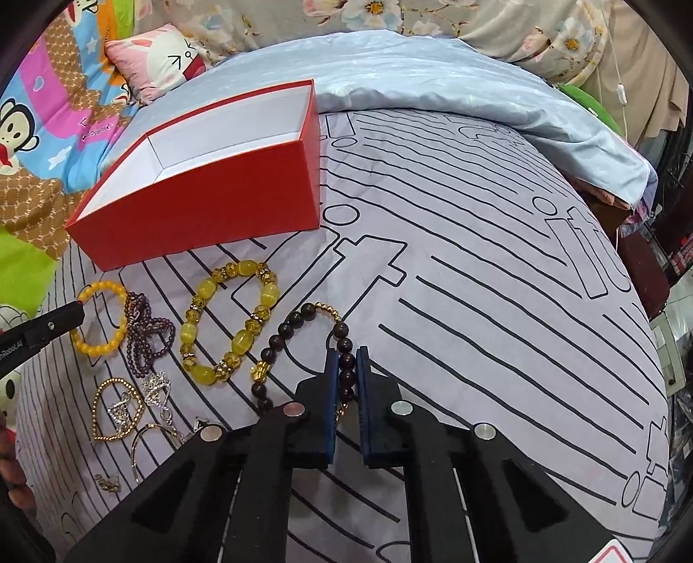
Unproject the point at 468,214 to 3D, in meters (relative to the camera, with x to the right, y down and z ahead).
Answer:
(0.089, -0.057, 0.178)

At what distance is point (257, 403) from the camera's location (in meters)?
0.12

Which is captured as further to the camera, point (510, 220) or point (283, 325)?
point (510, 220)

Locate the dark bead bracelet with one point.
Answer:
[299,320]

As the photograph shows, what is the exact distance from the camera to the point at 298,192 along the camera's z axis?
0.15 m

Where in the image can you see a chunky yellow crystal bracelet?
(234, 320)

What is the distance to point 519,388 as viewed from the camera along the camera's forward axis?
112 mm

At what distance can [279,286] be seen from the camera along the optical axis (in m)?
0.16

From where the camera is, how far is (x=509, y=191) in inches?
7.53

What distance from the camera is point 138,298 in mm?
155

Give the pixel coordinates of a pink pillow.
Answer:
(160,60)

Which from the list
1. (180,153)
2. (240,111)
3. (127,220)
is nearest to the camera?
(127,220)

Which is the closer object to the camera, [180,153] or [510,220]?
[510,220]

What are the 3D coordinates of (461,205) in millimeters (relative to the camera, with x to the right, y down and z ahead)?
(86, -65, 183)

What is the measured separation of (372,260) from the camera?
162mm

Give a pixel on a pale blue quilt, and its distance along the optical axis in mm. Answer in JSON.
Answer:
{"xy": [433, 73], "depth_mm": 339}

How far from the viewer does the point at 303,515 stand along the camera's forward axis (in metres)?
0.09

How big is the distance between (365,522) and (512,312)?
13.5 centimetres

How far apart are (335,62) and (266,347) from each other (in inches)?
22.76

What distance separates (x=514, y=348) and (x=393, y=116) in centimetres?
29.7

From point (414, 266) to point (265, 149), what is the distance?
0.11 m
